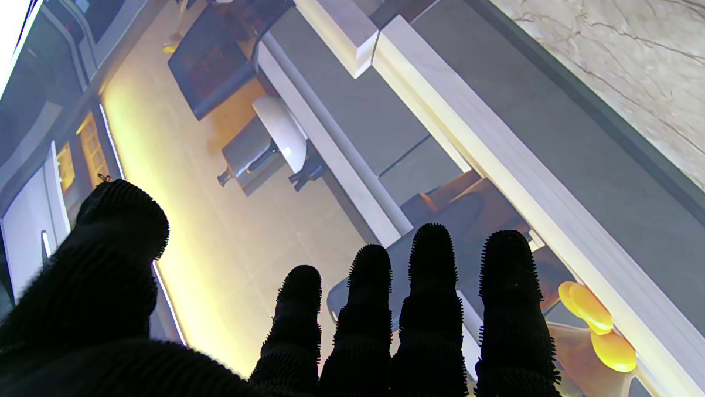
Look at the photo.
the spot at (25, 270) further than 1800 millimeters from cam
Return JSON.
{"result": false}
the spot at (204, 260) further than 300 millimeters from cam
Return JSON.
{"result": true}
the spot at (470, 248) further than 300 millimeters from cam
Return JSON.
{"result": true}
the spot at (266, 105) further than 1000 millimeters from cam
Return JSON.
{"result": false}
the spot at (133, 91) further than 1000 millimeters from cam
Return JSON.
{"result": false}
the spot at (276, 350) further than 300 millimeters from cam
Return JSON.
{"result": false}
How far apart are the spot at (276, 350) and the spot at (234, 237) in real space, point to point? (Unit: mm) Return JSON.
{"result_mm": 416}
